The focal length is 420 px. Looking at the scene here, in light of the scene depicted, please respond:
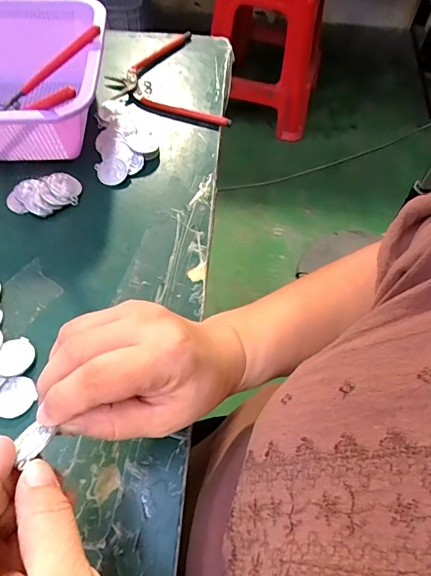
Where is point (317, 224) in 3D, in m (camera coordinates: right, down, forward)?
(0.326, -0.202, 1.354)

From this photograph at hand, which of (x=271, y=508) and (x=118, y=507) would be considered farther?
(x=118, y=507)

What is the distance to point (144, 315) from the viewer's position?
22.1cm

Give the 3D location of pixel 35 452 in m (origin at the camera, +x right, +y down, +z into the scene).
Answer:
(-0.084, 0.076, 0.195)

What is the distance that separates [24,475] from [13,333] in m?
0.155

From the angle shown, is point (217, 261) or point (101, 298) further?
point (217, 261)

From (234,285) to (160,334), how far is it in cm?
98.5

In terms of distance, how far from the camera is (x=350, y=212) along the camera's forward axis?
143.3 centimetres

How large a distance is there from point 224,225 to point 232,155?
43.6 cm

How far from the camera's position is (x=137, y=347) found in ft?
0.667

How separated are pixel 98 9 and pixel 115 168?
16.4 centimetres

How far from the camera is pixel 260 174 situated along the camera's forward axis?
66.08 inches

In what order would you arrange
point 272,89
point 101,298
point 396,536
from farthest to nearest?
point 272,89, point 101,298, point 396,536

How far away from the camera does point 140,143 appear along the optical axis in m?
0.416

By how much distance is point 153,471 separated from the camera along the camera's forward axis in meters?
0.272

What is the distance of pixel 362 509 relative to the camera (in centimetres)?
16.1

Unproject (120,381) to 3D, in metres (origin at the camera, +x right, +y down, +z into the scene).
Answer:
(-0.044, 0.043, 0.194)

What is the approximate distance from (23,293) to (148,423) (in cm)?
17.8

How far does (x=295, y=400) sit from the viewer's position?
0.211 meters

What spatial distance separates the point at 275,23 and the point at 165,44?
1.403 meters

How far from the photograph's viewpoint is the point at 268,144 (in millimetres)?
1599

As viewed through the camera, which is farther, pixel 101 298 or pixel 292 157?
pixel 292 157

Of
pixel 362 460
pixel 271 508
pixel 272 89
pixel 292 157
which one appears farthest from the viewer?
pixel 292 157
